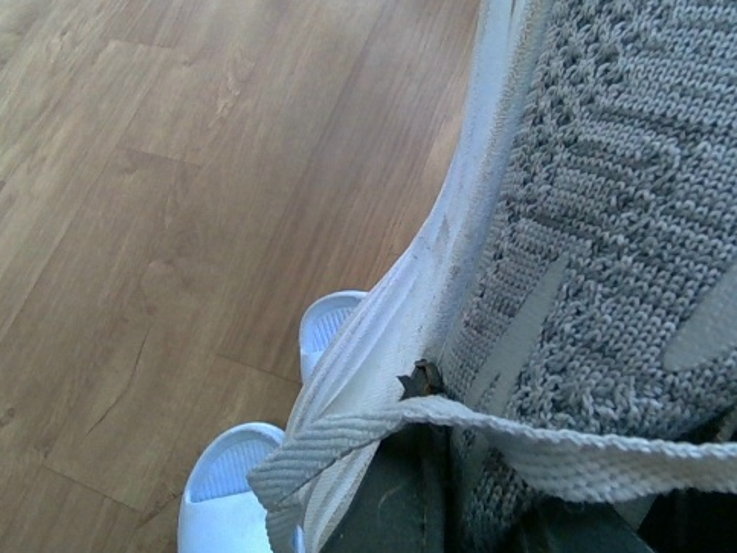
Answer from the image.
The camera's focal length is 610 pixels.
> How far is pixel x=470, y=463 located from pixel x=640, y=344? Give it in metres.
0.024 m or so.
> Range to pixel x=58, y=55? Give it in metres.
The camera is 0.786 m from pixel x=58, y=55.
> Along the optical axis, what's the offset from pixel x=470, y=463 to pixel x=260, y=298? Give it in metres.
By about 0.501 m.
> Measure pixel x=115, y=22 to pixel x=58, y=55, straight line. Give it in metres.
It comes to 0.085 m.
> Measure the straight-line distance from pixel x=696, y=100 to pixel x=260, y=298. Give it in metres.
I'd say 0.527 m.
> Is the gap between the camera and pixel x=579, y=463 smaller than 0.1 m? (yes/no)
Yes
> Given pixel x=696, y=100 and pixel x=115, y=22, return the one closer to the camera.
Pixel x=696, y=100 is closer.
